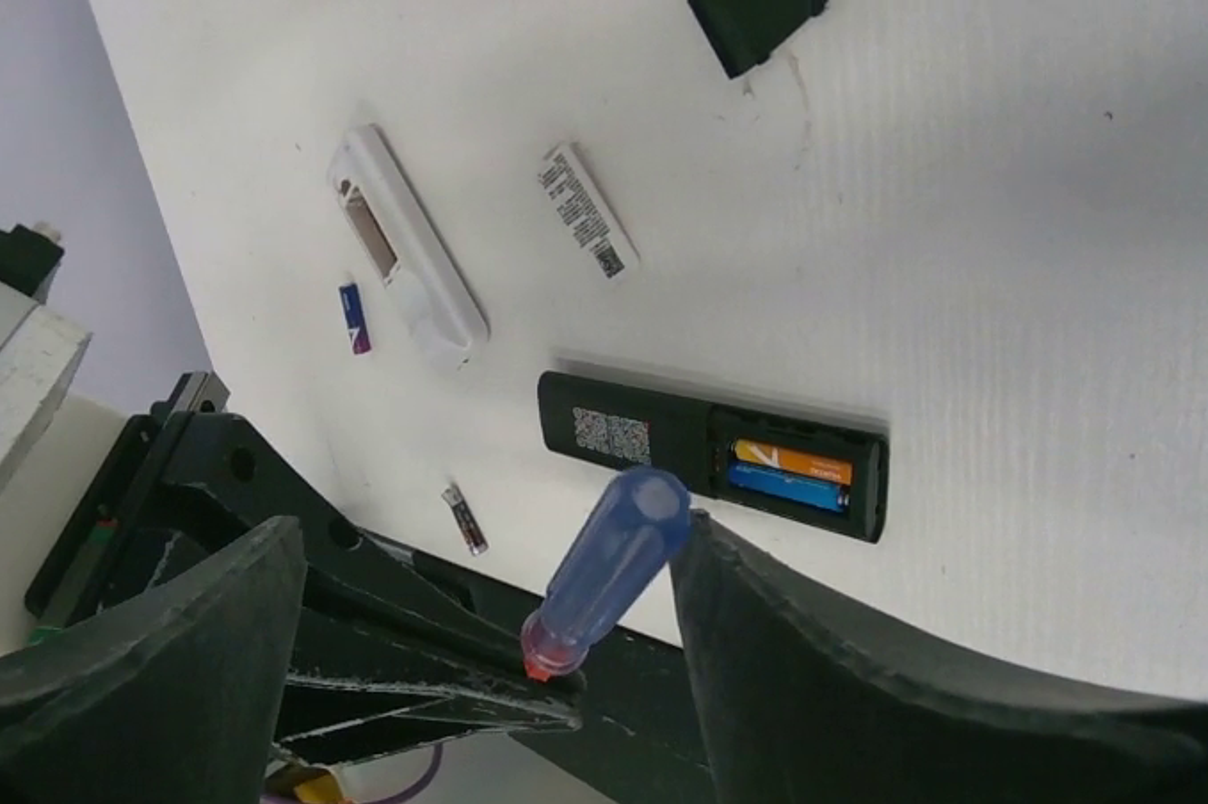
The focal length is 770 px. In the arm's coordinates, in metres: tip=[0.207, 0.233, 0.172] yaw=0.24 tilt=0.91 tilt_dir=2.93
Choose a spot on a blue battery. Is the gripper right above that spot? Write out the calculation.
Blue battery: at (758, 479)
Spot straight below the gripper: (872, 324)
Error right in the image ≈ -0.021 m
Error up in the image ≈ -0.064 m
Image right, in the arm's axes = (cos(yaw), sin(yaw)) = (cos(0.24), sin(0.24)) = (0.971, 0.238)
Image up, in the arm's axes = (-sin(yaw), cos(yaw)) = (-0.238, 0.971)
Move = error right · image right + error up · image up = -0.021 · (0.971, 0.238) + (-0.064) · (-0.238, 0.971) = (-0.005, -0.067) m
Target = tip + move = (0.207, 0.233) + (-0.005, -0.067) = (0.202, 0.166) m
Distance to move = √((-0.005)² + (-0.067)²) = 0.067 m
Lined up (within 0.02 m)? 0.067 ≥ 0.02, so no
